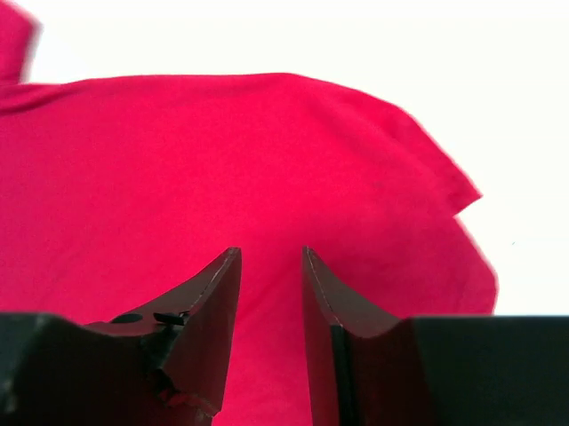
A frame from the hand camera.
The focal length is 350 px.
pixel (4, 168) depth from viewpoint (cm): 29
proximity winner pixel (84, 65) vs pixel (549, 408): pixel (549, 408)
pixel (485, 138) range from camera (cm): 24
range to pixel (132, 213) (cm): 28
depth at pixel (554, 212) (cm): 24
est. distance pixel (268, 27) to pixel (4, 168) (cm): 25
pixel (268, 27) distance from lens (cm): 26
